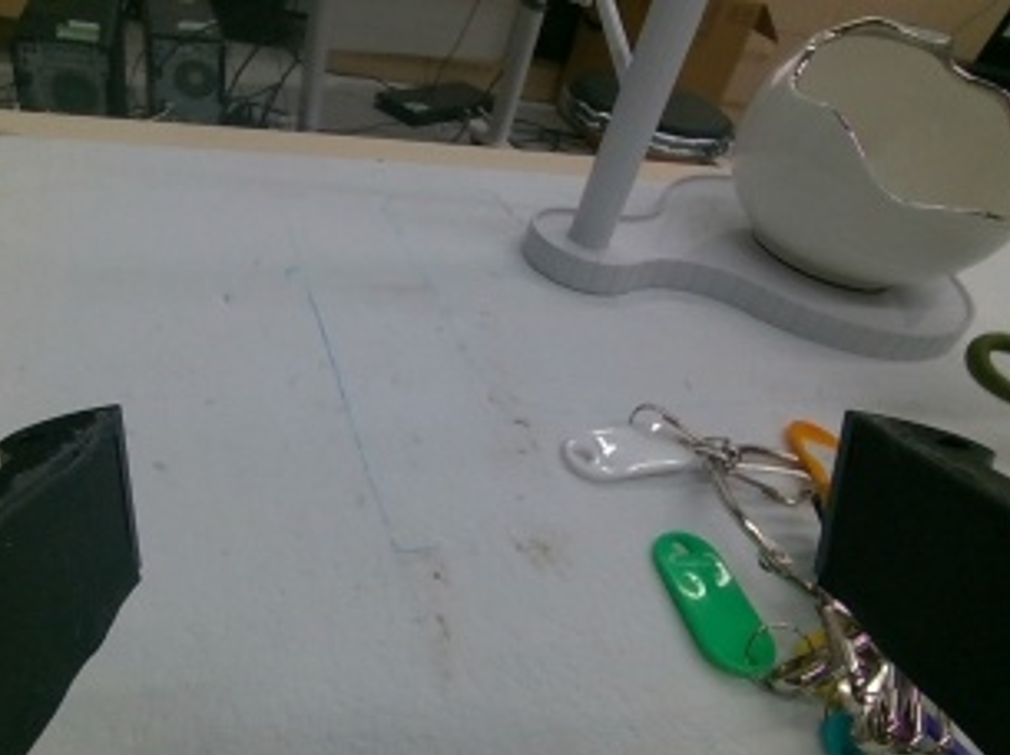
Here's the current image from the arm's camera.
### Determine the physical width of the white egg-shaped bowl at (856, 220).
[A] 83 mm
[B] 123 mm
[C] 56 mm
B

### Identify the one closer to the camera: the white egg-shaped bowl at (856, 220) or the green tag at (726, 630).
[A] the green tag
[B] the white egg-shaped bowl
A

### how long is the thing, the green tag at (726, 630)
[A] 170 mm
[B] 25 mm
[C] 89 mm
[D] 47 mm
D

